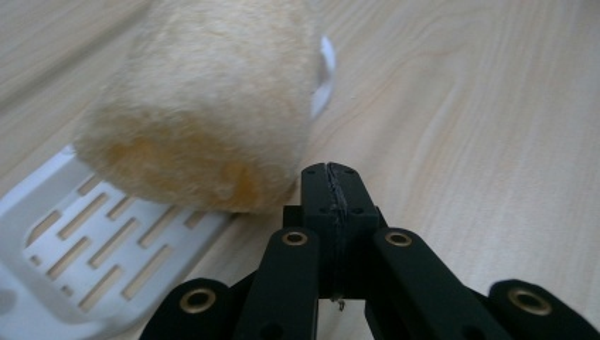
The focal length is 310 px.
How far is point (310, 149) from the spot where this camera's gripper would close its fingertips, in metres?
0.033

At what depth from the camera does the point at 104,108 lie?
73 millimetres

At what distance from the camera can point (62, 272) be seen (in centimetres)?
11.3

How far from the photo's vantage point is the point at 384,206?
0.130m

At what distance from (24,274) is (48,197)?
28mm

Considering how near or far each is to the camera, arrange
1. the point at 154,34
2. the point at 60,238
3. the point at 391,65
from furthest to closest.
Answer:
1. the point at 391,65
2. the point at 60,238
3. the point at 154,34

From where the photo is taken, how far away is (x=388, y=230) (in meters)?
0.075

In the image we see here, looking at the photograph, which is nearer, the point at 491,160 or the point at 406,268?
the point at 406,268

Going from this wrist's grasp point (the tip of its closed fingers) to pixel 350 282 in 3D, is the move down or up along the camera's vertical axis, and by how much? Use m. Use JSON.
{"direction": "down", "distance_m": 0.022}

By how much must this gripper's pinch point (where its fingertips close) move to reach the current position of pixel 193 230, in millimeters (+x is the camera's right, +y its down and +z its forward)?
(-52, 16, 8)

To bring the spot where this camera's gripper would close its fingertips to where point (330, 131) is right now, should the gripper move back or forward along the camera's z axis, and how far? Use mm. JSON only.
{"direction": "forward", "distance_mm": 32}

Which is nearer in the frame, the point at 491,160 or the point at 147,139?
the point at 147,139

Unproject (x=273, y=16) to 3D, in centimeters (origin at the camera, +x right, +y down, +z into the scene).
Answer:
(-0.8, -4.7, 9.3)

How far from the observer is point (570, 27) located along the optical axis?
0.609 feet

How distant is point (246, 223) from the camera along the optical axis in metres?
0.125

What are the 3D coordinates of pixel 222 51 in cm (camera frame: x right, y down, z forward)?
(-2.0, -3.1, 8.1)

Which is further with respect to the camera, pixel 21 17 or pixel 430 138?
pixel 21 17

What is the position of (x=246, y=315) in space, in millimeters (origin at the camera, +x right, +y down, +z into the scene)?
(-9, 24, 50)

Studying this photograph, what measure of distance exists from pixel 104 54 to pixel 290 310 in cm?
17.5

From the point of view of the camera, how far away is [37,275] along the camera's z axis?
0.112 m

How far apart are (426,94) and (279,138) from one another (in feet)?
0.343

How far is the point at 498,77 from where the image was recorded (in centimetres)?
16.5

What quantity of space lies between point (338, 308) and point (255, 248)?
38mm

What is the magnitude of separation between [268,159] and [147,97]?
0.112 ft

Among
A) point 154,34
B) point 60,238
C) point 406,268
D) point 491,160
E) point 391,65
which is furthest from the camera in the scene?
point 391,65

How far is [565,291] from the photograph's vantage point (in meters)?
0.117

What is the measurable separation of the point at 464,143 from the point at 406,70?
5.0 centimetres
